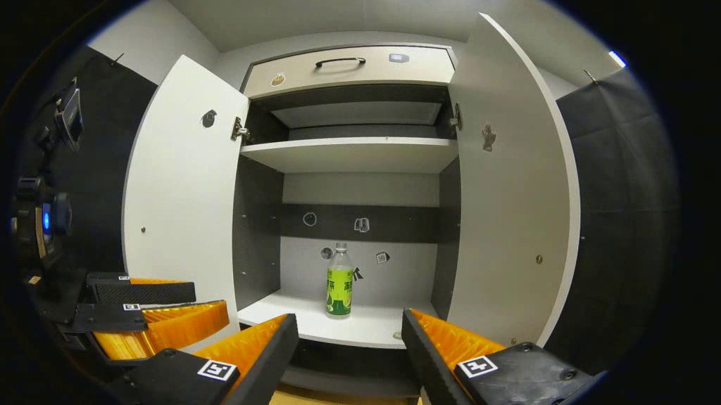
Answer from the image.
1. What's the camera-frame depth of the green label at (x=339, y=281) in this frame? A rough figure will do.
Looks like 0.49 metres.
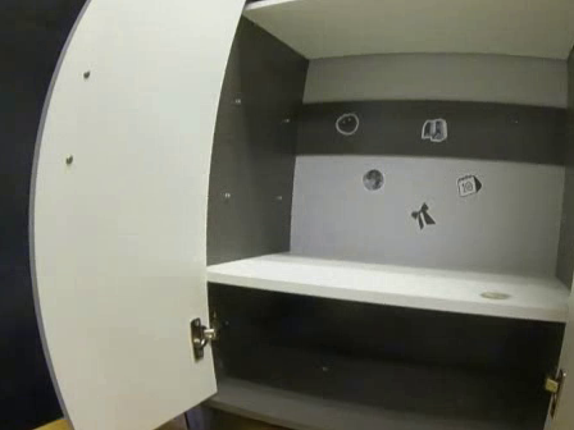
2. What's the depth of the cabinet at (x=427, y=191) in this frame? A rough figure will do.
Looks like 0.67 metres.
